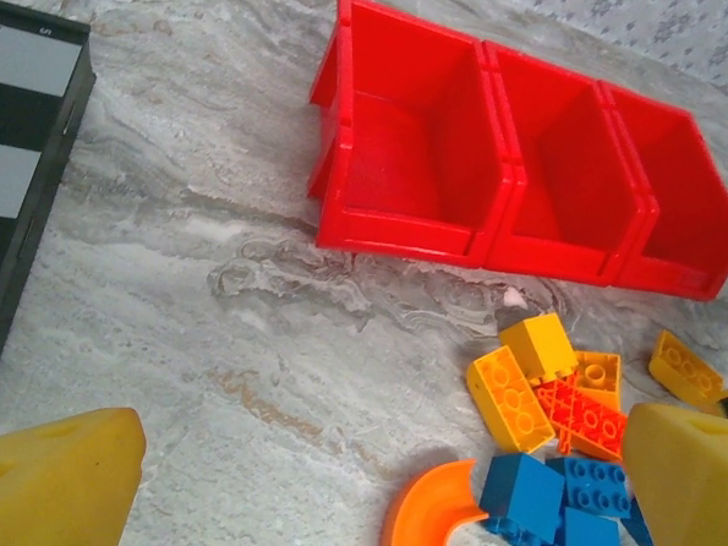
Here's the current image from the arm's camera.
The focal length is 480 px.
Question: Where do I need to move, side to side and up and down, to be pointing at the black-and-white checkerboard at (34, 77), in metres? Digits only. Positive means right and down.
Answer: (-0.190, -0.046)

Question: Where do I need to move, side to side and up and down, to be pointing at the curved orange arch at (434, 503), in metres? Digits only. Positive means right and down.
Answer: (0.031, 0.169)

Question: Where do I need to move, side to side and up and down, to be pointing at the blue lego at (595, 490), in metres? Digits only. Positive means right and down.
Answer: (0.135, 0.190)

Question: Determine if the end effector, advanced 0.2 metres along its pointing direction, would still be short of the blue lego at (595, 490).
Answer: No

Question: How deep is the black-and-white checkerboard relative to the fingertips, in the gripper's pointing direction, in metres? Digits only.
Answer: 0.206

Question: Determine if the end effector, advanced 0.26 metres along its pointing direction, would still be short of the curved orange arch at (434, 503).
Answer: No

